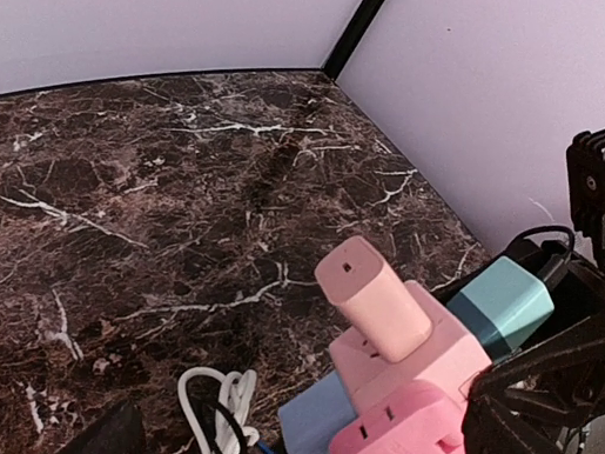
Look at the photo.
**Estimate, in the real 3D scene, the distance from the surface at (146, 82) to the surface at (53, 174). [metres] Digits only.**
0.228

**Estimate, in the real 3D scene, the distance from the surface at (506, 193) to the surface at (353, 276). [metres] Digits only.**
0.641

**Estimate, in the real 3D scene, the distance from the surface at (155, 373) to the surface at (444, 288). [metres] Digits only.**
0.247

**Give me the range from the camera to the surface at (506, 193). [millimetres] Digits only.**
683

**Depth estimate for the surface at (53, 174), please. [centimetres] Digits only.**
38.1

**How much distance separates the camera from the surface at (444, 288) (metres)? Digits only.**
0.213

